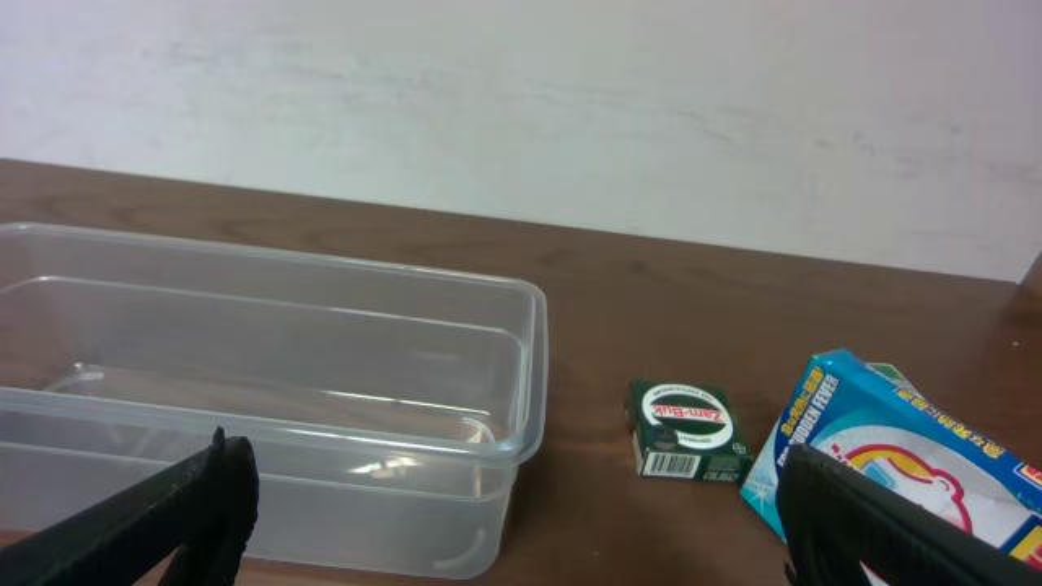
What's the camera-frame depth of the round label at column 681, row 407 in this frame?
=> I'd say 13.0in.
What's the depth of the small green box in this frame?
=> I'd say 12.1in.
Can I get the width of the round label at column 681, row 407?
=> About 2.1in across.
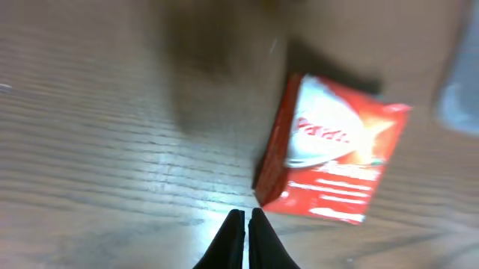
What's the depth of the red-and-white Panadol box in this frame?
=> I'd say 5.4in.
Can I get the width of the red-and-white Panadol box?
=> About 2.8in across.
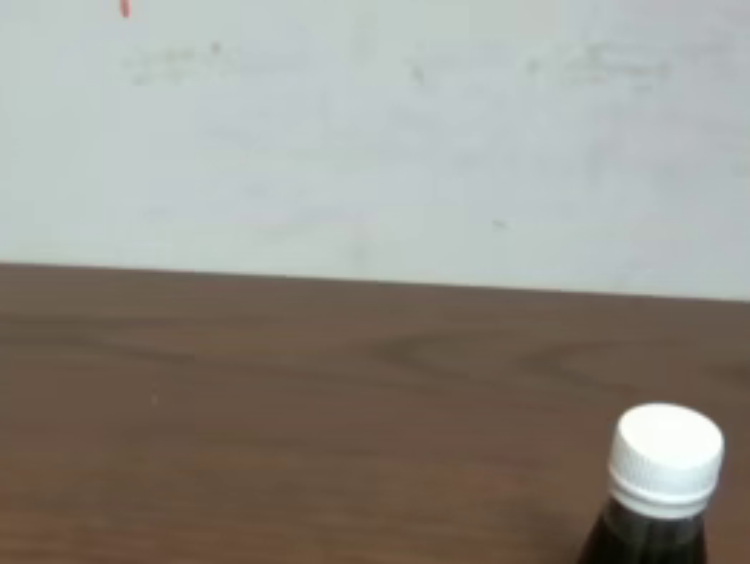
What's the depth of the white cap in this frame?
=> I'd say 10.1in.
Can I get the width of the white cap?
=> About 1.1in across.
